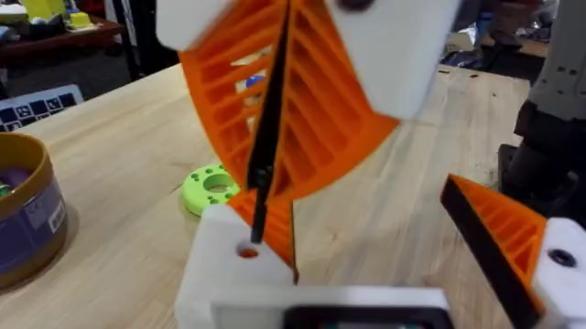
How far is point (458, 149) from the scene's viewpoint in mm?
541

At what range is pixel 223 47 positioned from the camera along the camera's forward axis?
13.0cm

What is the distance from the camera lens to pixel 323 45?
0.116 m

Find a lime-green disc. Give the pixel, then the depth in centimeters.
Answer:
(212, 186), 43.1 centimeters

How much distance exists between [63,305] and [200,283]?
28.1 centimetres

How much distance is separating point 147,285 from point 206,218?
0.243 metres

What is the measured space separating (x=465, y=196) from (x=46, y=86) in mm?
3510

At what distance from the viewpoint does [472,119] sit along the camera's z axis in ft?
2.073

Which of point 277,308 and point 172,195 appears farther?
point 172,195

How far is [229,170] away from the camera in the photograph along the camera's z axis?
0.153 m

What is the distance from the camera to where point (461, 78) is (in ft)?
2.652

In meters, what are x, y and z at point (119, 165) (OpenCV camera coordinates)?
(-0.238, -0.003, 0.465)

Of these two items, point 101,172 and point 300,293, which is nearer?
point 300,293

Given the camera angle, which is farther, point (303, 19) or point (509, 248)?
point (509, 248)

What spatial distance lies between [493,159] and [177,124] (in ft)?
1.684

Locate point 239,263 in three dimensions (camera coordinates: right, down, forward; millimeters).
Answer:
(-16, 30, 106)

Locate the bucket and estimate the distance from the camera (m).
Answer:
(22, 219), 0.283 m

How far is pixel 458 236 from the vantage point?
0.387 meters

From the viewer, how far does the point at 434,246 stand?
1.222 ft
